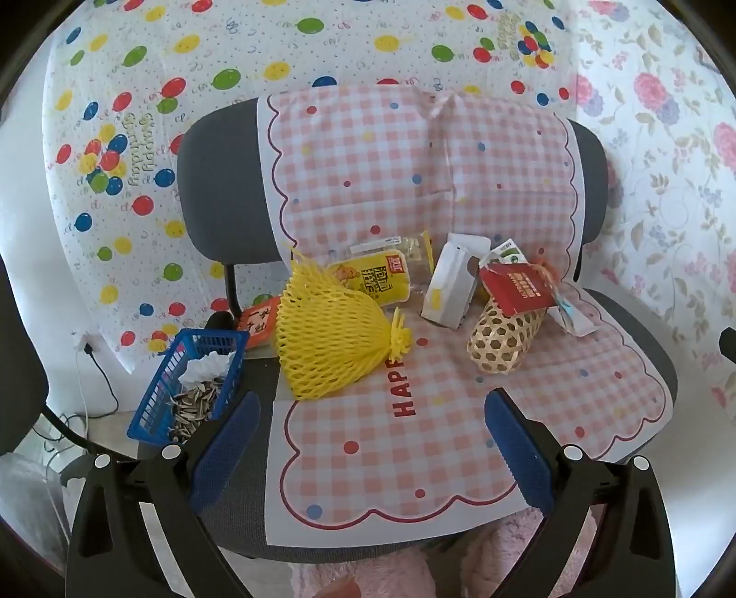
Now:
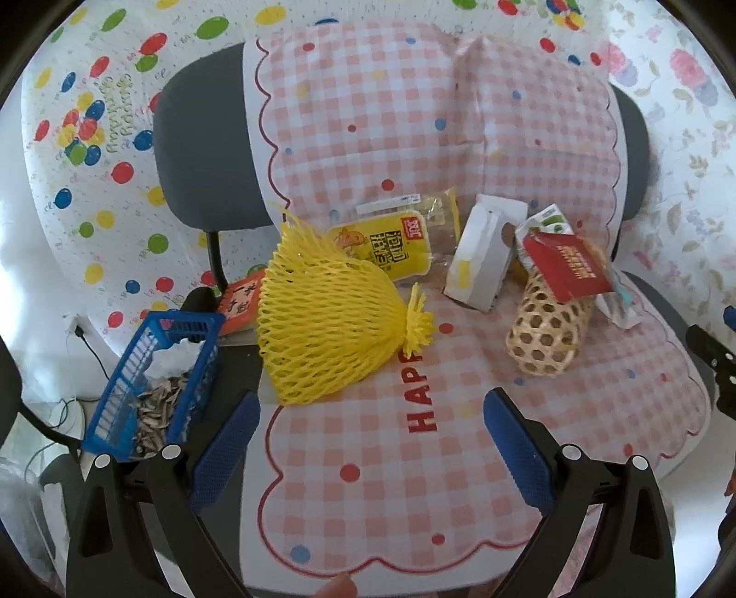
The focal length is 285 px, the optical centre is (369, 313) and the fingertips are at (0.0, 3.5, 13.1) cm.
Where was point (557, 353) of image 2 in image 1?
[505, 354]
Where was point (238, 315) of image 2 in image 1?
[257, 334]
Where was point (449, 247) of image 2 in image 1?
[425, 278]
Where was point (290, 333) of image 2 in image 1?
[302, 346]
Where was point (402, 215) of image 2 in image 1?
[387, 254]
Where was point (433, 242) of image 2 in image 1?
[412, 274]
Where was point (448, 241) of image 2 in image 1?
[424, 273]
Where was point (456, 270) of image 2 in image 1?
[430, 297]
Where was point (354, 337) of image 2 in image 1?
[351, 348]
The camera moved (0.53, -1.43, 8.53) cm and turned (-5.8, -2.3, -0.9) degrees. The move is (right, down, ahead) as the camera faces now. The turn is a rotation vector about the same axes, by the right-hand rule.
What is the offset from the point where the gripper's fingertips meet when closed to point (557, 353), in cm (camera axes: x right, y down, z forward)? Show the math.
In image 1: (505, 354)
Lens distortion: too large to triangulate
Estimated depth ≈ 19.3 cm
Right of the camera ≈ 15.2 cm
Down from the camera ≈ 3.3 cm
Offset = (right, down, depth) − fingertips = (15.2, 3.3, 19.3) − (0.0, 3.5, 13.1) = (15.2, -0.2, 6.2) cm
Between the fingers? no
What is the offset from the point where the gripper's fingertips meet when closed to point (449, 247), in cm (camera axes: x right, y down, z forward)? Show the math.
In image 1: (425, 278)
Lens distortion: too large to triangulate
Estimated depth ≈ 34.2 cm
Right of the camera ≈ 10.0 cm
Down from the camera ≈ -8.3 cm
Offset = (right, down, depth) − fingertips = (10.0, -8.3, 34.2) − (0.0, 3.5, 13.1) = (10.0, -11.8, 21.1) cm
Between the fingers? no
